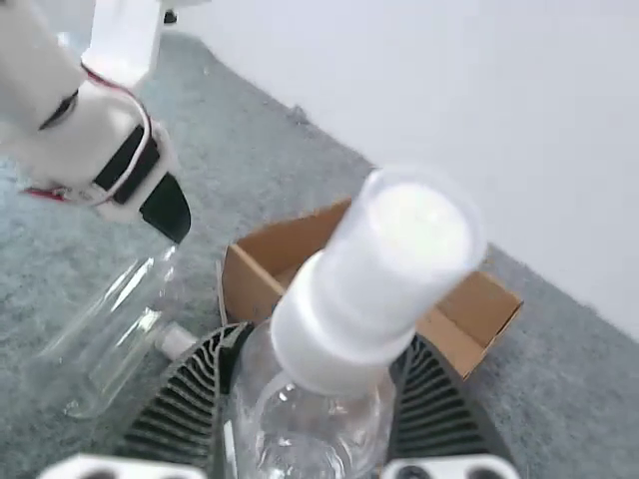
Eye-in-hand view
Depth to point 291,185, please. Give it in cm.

Around 46.9 cm.

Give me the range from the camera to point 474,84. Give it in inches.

Around 18.2 in.

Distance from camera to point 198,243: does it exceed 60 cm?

No.

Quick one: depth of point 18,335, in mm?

Around 255 mm.

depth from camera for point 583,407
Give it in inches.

Around 13.6 in.

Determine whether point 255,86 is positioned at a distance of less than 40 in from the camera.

Yes.

